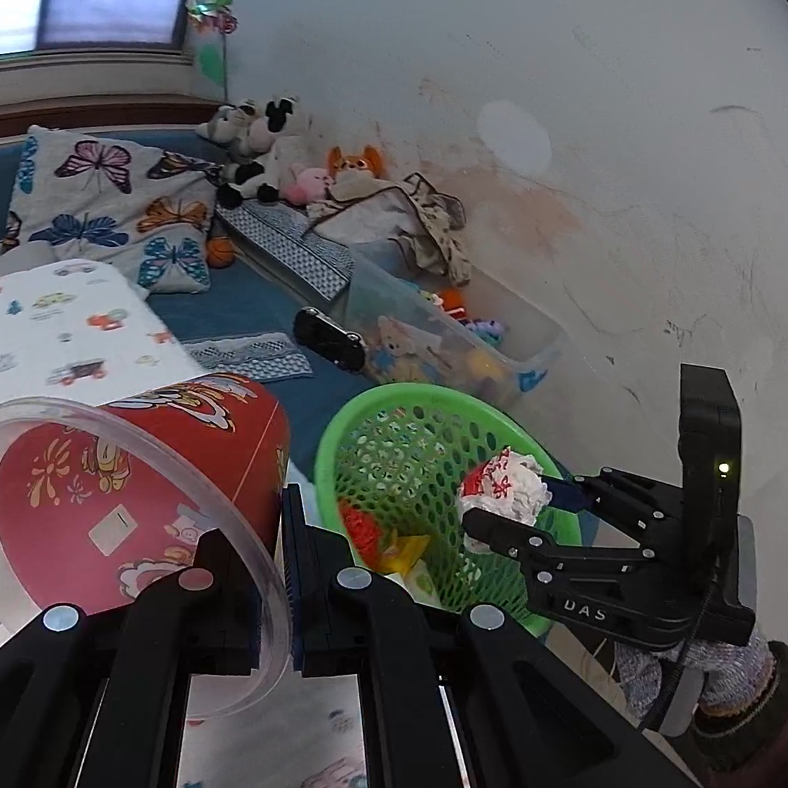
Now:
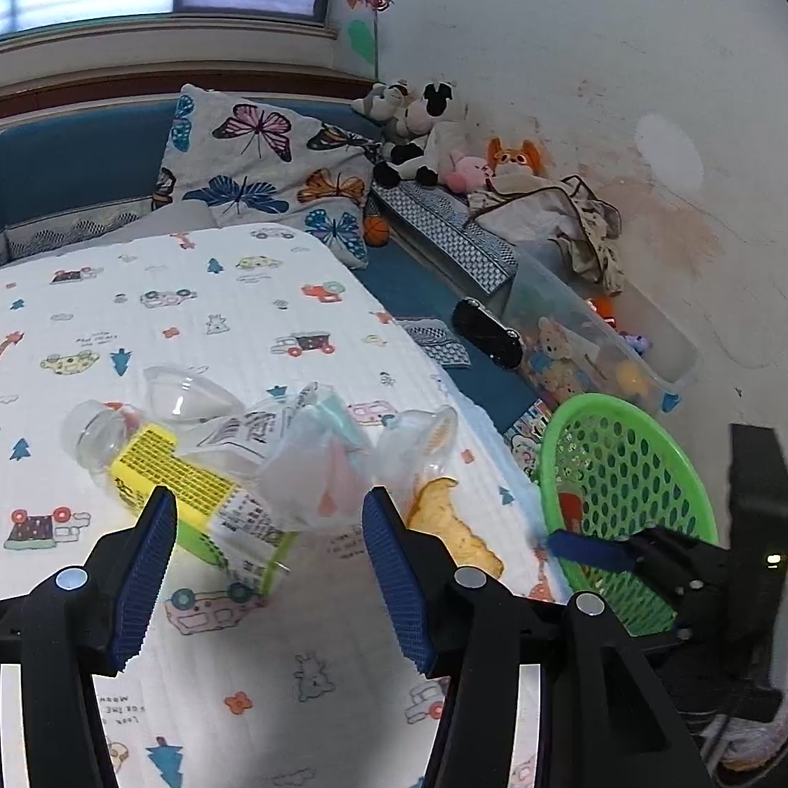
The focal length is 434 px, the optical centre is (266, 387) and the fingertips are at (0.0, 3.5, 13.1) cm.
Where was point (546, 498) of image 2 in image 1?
[321, 495]
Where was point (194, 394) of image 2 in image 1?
out of view
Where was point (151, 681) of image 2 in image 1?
out of view
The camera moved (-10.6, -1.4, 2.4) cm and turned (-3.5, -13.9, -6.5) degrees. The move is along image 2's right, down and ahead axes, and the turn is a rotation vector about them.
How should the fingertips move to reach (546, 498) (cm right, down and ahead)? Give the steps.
Same point in image 1: (321, 495)
Lens distortion: too large to triangulate
Depth by eye ≈ 26.5 cm
Right of the camera ≈ 20.8 cm
Down from the camera ≈ 8.2 cm
Offset = (right, down, depth) - fingertips = (20.8, 8.2, 26.5) - (0.0, 3.5, 13.1) = (20.8, 4.7, 13.4) cm
Between the fingers? no
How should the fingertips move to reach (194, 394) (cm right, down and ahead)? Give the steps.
Same point in image 1: out of view, so can't triangulate
Depth by eye ≈ 25.6 cm
Right of the camera = (x - centre x) * depth / focal length = (194 - 266) * 25.6 / 434 = -4.2 cm
Down from the camera = (y - centre y) * depth / focal length = (394 - 387) * 25.6 / 434 = 0.4 cm
Offset = (right, down, depth) - fingertips = (-4.2, 0.4, 25.6) - (0.0, 3.5, 13.1) = (-4.2, -3.1, 12.5) cm
Between the fingers? no
